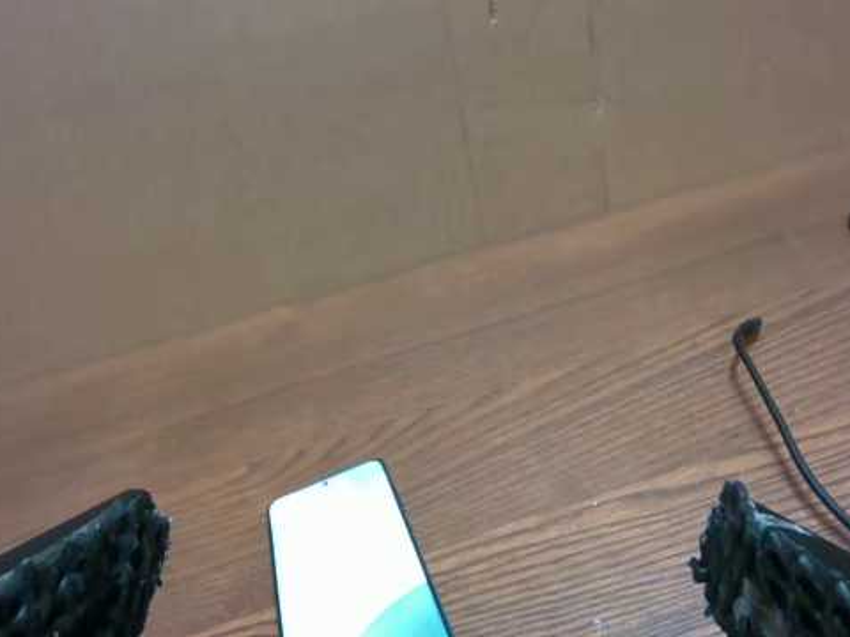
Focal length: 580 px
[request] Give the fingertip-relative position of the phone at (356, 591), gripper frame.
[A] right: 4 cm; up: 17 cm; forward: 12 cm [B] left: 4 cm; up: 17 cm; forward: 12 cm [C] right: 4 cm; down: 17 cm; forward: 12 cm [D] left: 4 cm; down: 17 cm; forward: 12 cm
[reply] D
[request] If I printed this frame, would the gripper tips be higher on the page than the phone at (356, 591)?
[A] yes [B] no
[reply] A
